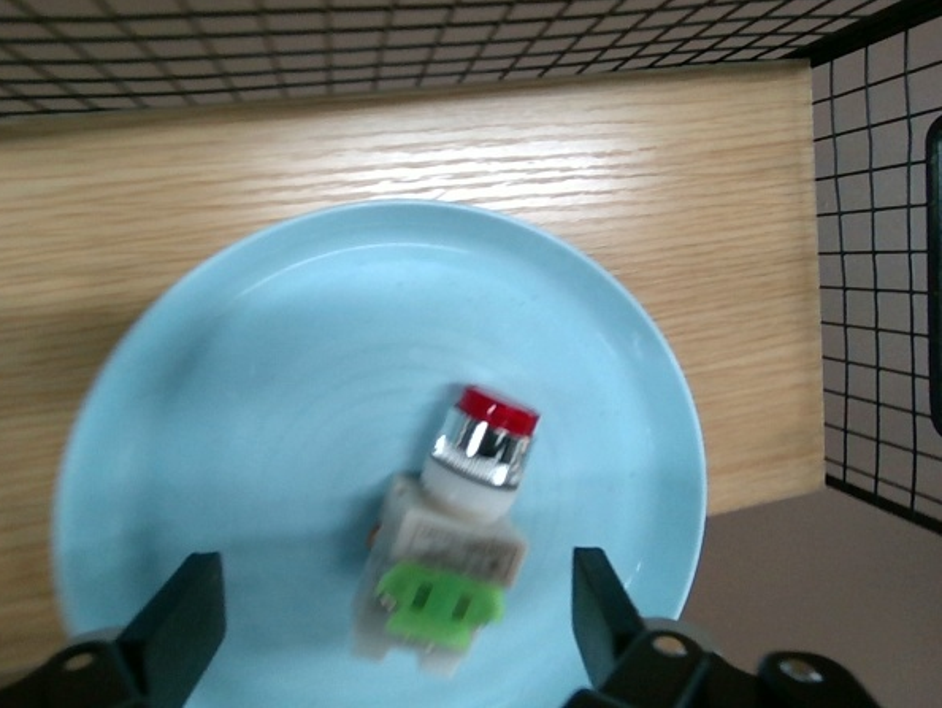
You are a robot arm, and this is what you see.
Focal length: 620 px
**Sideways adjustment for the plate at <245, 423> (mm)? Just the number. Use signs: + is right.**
-47

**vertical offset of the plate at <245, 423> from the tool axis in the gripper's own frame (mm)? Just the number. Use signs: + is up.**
34

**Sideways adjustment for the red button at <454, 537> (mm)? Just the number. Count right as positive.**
15

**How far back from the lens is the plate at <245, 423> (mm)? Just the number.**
181

